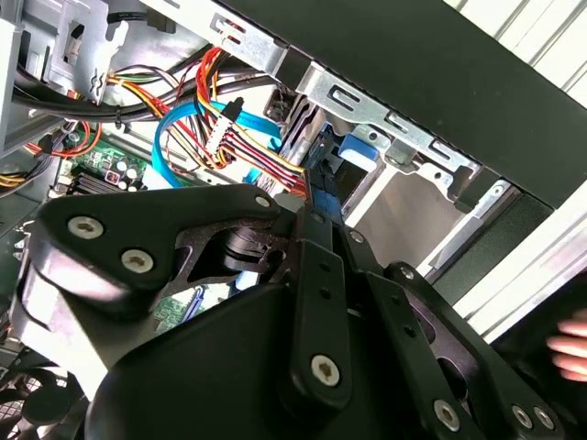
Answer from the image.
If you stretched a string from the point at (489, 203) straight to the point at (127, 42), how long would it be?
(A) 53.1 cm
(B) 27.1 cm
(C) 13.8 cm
B
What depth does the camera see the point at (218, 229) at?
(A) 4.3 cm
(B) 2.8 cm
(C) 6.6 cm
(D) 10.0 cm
D
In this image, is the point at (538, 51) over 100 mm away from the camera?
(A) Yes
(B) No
A
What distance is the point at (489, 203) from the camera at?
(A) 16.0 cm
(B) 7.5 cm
A
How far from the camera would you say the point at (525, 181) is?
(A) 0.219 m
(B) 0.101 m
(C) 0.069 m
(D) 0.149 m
D
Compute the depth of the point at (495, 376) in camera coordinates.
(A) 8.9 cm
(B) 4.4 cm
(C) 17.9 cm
A
